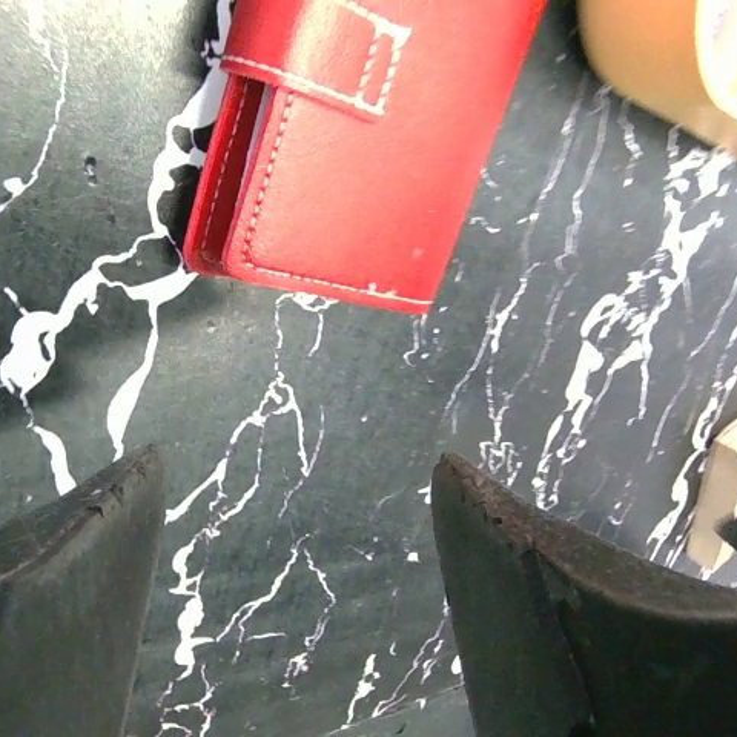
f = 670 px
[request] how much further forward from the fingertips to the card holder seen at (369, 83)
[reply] It's 5.6 cm.
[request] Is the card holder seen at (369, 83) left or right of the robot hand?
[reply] From what I can see, right.
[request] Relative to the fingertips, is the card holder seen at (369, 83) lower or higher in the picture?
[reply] The card holder seen at (369, 83) is higher in the picture.
